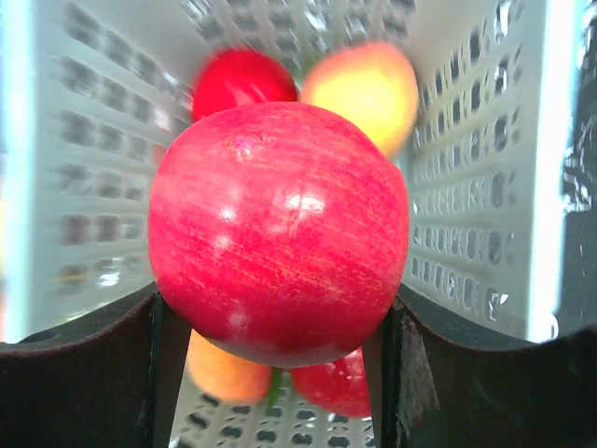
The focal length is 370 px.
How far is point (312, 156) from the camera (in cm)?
8.0
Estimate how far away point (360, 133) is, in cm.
9.1
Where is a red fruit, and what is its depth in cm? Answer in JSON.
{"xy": [278, 207], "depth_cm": 7.8}
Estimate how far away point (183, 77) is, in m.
0.210
